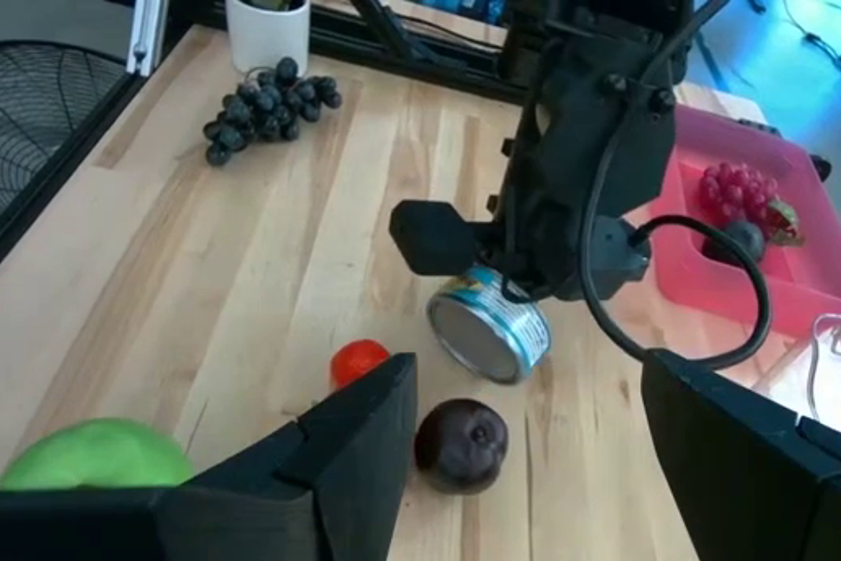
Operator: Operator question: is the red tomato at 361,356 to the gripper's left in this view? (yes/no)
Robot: yes
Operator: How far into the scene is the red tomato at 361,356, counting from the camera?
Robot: About 0.342 m from the camera.
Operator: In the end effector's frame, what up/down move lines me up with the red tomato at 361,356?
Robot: Go 0.105 m down.
